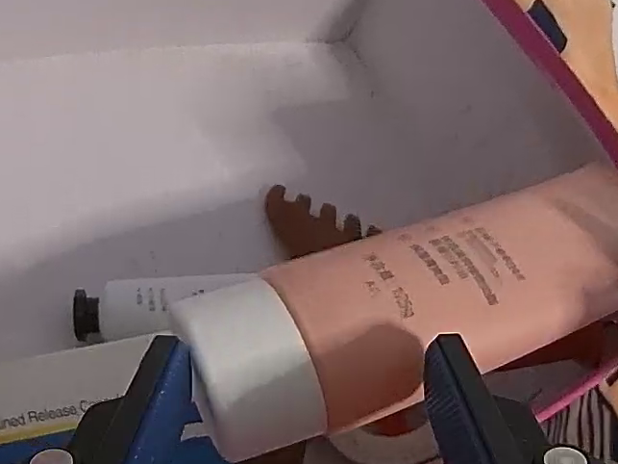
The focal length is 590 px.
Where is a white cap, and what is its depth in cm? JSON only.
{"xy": [257, 377], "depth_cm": 11.2}
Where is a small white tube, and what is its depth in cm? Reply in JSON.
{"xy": [128, 308], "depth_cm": 18.9}
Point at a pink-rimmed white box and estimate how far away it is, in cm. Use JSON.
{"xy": [6, 90], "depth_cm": 24.7}
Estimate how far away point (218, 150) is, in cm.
27.2
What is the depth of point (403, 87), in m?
0.32
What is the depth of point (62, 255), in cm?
21.5
